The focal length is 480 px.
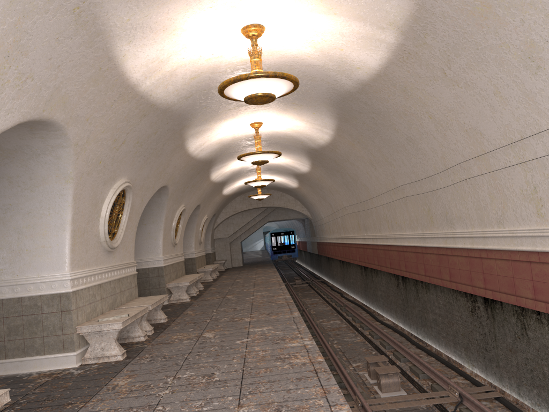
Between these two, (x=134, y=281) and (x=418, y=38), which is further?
(x=134, y=281)

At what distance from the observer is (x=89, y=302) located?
687cm

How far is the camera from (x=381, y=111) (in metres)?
7.66

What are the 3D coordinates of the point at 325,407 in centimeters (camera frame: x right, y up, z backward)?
(41, -164, -386)

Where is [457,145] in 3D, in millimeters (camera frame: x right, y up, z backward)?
(2460, 813, -6406)

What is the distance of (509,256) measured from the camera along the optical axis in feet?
19.3

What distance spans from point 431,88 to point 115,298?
5969 millimetres

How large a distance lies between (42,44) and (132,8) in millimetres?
947

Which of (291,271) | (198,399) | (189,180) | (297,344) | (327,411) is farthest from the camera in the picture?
(291,271)

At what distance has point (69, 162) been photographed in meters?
5.83

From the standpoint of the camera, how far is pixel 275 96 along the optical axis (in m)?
5.79

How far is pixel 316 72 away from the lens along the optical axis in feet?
24.0

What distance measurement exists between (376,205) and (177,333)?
601 cm

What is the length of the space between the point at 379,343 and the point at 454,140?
518cm

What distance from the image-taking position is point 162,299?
8931mm

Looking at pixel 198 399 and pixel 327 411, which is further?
pixel 198 399

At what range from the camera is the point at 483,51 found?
4666 mm

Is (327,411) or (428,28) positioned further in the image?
(428,28)

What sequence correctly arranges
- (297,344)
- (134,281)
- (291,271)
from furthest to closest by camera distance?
(291,271), (134,281), (297,344)

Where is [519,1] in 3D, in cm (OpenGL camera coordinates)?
(199, 166, -386)

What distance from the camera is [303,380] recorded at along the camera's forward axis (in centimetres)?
463

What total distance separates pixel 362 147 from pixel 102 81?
19.5 feet

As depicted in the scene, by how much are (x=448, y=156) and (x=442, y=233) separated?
1.63 metres
